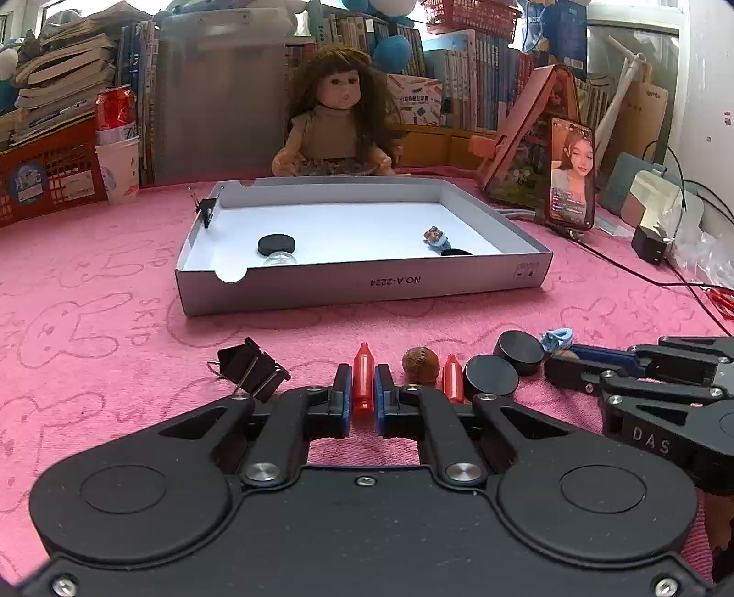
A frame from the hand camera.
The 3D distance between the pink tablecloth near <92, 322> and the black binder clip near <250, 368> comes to 15.9 centimetres.
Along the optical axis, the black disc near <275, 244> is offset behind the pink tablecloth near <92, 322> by 10.3 centimetres.
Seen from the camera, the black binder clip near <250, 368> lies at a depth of 15.1 centimetres.
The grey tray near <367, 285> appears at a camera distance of 23.8 centimetres.
